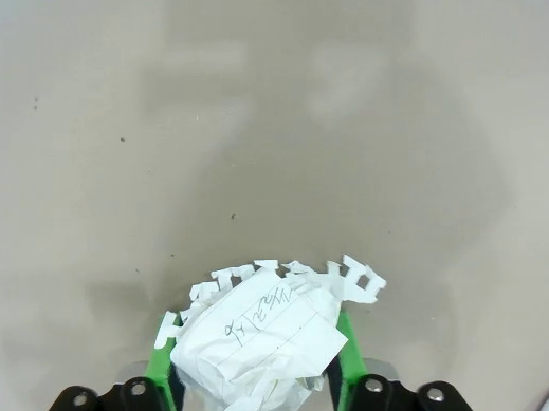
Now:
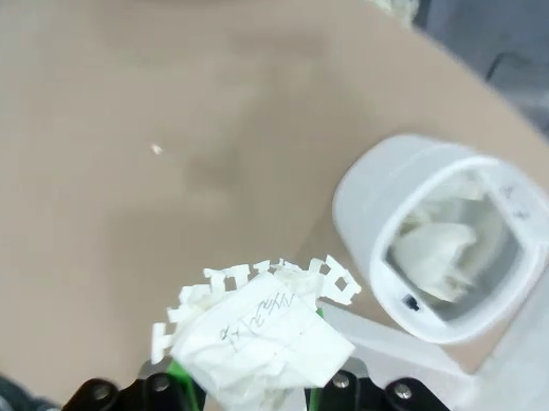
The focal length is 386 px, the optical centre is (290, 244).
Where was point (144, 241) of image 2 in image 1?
out of view
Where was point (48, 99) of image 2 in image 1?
[41, 65]
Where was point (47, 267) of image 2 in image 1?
[22, 398]
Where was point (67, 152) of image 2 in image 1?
[74, 219]
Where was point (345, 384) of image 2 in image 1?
on the gripper
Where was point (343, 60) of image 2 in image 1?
out of view
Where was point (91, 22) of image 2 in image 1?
out of view
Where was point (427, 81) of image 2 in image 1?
out of view
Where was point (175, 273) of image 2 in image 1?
out of view
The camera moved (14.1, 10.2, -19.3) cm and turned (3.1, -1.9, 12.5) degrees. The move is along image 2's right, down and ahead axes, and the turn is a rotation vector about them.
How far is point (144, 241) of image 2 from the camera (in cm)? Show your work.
In image 1: out of view, so can't triangulate
Depth ≈ 36.3 cm
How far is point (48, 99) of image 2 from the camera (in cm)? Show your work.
In image 1: (41, 65)
Lens distortion: too large to triangulate
Depth ≈ 29.9 cm
